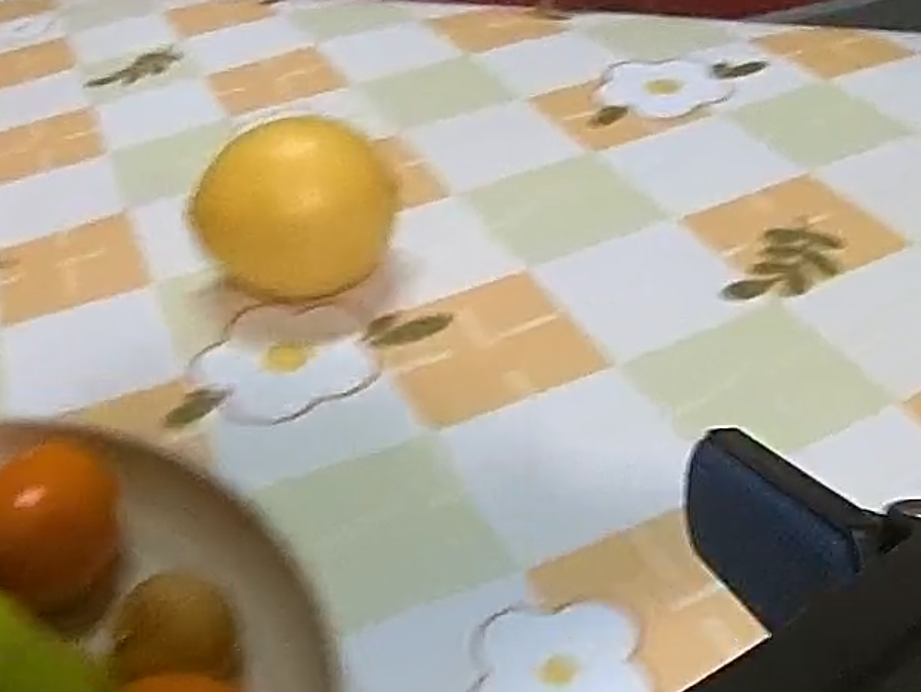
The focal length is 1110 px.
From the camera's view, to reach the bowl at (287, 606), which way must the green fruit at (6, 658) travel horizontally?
right

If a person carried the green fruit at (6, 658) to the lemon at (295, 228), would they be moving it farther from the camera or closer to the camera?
farther

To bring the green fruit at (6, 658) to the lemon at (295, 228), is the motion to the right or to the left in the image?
right

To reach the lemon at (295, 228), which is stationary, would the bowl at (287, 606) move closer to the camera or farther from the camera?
farther

